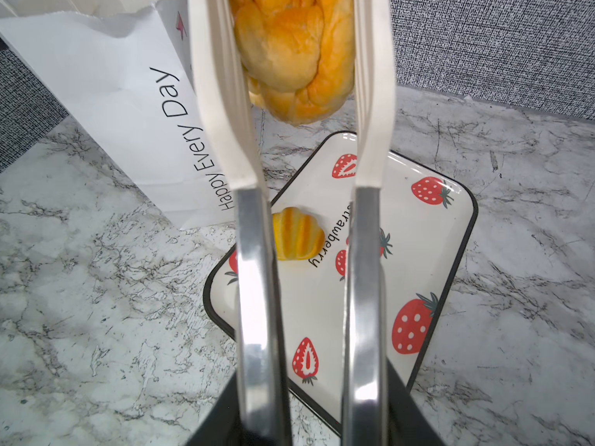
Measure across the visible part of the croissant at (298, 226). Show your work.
Physical span ≈ 6.5 cm
Edge pixels: (296, 208), (302, 259)
Apparent span = √((302 - 296)² + (259 - 208)²) = 51 px
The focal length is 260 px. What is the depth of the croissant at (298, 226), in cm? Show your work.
Depth = focal length × physical span / apparent span = 260 × 6.5 / 51 = 33.1 cm
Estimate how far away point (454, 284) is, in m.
0.349
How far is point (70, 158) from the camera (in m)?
0.479
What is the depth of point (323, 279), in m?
0.353
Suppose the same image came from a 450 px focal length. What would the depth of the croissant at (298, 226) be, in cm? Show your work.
Depth = focal length × physical span / apparent span = 450 × 6.5 / 51 = 57.4 cm
